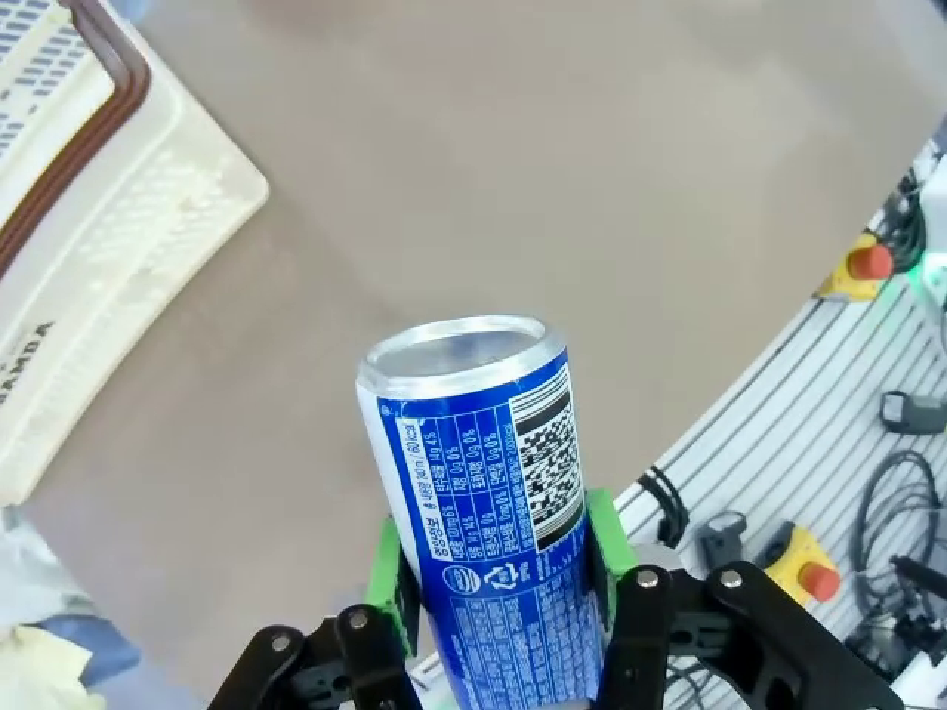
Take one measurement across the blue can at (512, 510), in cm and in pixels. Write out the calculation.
Actual span ≈ 4.2 cm
Endpoints: (399, 527), (583, 501)
Span in the image = √((583 − 399)² + (527 − 501)²) = 186 px
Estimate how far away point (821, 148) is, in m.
0.398
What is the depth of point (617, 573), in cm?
10.4
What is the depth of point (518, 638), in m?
0.115
